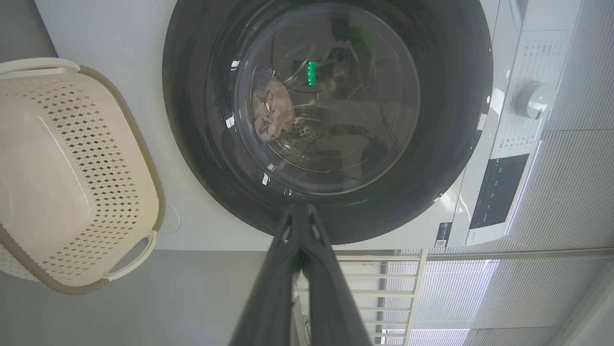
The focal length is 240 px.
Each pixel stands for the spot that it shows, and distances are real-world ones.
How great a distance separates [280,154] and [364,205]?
19.1cm

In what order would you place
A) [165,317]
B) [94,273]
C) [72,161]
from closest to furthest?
1. [94,273]
2. [72,161]
3. [165,317]

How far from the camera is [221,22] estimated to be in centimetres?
34.5

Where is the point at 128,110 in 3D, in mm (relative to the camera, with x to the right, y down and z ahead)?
(-318, -131, 403)

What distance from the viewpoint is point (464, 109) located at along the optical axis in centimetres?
33.8

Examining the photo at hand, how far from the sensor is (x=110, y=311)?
0.51 meters

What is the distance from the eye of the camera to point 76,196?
0.42 metres

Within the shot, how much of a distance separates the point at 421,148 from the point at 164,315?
84.3cm

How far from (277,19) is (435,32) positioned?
0.766ft

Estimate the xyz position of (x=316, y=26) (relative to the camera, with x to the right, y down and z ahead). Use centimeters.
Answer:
(1.3, -25.0, 36.4)

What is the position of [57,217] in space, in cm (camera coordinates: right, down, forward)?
(-43.1, 5.7, 37.9)

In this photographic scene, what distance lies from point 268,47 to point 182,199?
0.35 meters

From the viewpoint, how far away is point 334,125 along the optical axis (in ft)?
1.39

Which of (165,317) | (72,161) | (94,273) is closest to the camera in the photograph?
(94,273)

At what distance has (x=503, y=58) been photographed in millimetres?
356

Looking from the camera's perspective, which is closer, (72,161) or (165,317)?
(72,161)

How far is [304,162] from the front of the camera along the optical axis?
46.2 centimetres

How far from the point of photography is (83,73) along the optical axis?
0.36 meters

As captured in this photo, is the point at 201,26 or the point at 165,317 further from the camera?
the point at 165,317

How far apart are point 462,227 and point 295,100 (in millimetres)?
433

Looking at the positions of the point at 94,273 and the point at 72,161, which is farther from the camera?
the point at 72,161

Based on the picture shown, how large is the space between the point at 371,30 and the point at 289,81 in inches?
6.04

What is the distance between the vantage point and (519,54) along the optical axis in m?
0.35
